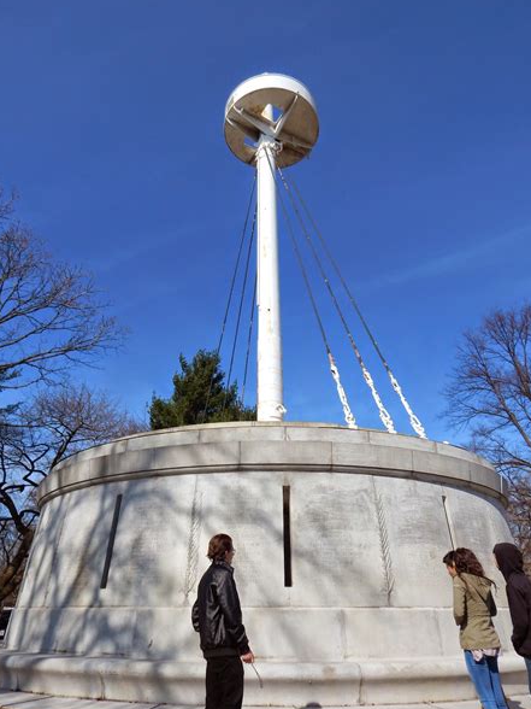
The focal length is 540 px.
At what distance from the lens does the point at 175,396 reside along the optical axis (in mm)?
29300

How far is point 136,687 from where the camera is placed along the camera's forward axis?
617 cm

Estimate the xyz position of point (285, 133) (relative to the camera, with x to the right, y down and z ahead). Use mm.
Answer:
(613, -6635, 16122)

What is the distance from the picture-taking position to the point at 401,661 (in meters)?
6.39

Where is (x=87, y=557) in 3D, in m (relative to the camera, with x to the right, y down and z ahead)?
(-2.70, 3.07, 8.14)

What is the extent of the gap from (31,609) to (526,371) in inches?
957

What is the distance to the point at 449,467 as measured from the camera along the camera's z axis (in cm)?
863

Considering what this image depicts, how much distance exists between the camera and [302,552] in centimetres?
716

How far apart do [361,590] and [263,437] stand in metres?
2.50

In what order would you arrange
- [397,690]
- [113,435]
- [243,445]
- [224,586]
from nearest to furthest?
[224,586]
[397,690]
[243,445]
[113,435]

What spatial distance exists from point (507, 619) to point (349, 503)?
3.15 meters

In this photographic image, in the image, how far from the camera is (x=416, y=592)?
24.1 ft

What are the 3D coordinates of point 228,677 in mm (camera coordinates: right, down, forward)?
(-294, 2531, 4246)

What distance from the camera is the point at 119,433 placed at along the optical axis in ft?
98.1

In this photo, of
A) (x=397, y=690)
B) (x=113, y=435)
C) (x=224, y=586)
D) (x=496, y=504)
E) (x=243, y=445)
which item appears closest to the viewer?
(x=224, y=586)

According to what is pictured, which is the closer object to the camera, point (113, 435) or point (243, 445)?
point (243, 445)

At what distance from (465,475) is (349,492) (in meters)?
2.35

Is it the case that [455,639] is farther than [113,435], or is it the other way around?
[113,435]

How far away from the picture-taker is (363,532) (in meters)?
7.49

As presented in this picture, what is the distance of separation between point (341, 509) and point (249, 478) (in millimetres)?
1353

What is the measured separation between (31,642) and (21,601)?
146 centimetres

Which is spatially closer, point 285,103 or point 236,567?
point 236,567

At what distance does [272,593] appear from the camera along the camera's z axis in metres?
6.90
